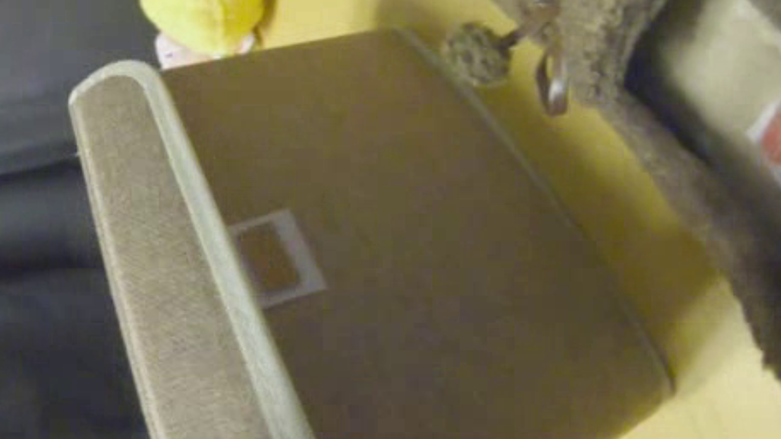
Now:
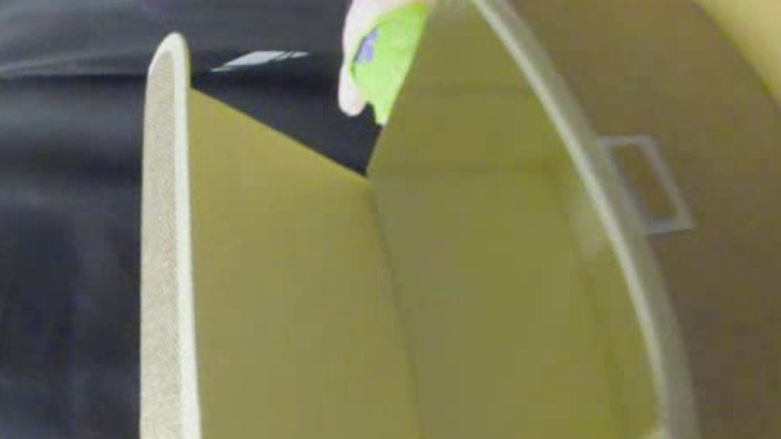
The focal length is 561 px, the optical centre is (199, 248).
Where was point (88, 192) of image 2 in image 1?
out of view
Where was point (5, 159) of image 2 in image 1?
out of view
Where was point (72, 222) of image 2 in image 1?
out of view
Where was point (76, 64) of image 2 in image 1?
out of view
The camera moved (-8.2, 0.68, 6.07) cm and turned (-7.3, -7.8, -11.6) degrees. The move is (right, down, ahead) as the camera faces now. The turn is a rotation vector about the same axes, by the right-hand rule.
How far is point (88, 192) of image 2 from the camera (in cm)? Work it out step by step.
In image 1: out of view, so can't triangulate
Estimated depth: about 95.4 cm
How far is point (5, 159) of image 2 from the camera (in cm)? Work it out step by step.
In image 1: out of view, so can't triangulate
Estimated depth: about 99.9 cm
